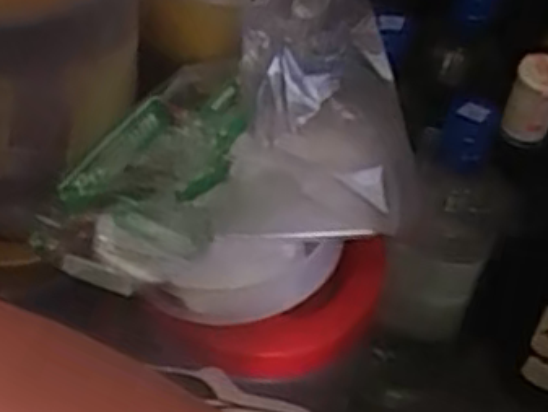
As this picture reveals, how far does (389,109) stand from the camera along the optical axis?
498 millimetres

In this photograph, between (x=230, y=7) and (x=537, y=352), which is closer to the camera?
(x=230, y=7)

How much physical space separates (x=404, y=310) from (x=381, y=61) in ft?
0.945

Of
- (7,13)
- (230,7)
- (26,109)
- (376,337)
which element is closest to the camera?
(7,13)

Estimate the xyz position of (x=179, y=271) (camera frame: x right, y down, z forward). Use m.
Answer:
(-0.053, 0.037, 0.515)

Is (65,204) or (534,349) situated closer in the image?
(65,204)

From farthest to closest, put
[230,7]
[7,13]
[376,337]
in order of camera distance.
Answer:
[376,337], [230,7], [7,13]

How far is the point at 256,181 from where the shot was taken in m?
0.546

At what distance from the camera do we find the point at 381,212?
1.668 feet

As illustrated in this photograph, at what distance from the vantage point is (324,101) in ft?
1.679

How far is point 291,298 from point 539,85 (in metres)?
0.239

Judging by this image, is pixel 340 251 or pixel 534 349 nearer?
pixel 340 251

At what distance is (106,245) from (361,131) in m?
0.157

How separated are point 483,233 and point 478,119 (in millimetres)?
111

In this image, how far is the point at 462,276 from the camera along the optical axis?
0.681 m

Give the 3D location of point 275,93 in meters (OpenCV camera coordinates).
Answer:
(0.001, -0.064, 0.518)

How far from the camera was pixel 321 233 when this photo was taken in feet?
1.729

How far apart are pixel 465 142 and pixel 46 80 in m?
0.268

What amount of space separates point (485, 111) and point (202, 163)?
18.0cm

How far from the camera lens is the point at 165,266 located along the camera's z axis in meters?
0.516

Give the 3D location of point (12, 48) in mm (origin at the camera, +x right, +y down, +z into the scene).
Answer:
(-137, -82, 467)

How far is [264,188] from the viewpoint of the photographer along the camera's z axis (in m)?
0.543

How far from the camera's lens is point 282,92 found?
0.514 meters
